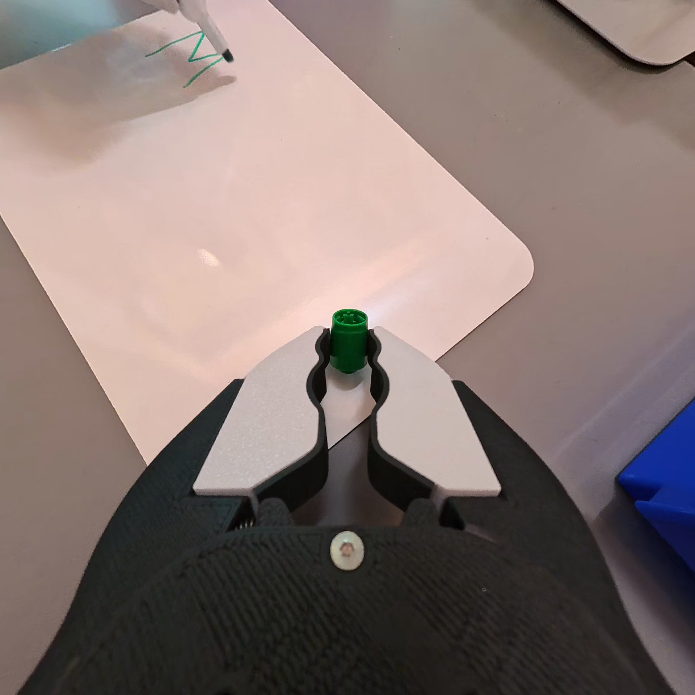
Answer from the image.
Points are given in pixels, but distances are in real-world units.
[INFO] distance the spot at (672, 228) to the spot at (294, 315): 0.246 metres
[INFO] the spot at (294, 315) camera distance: 0.156 metres
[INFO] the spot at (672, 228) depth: 0.186 metres
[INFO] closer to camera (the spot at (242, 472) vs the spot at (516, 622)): the spot at (516, 622)
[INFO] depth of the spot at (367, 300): 0.161 metres
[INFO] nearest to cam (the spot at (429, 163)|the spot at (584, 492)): the spot at (584, 492)
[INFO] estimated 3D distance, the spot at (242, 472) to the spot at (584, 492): 0.160 metres
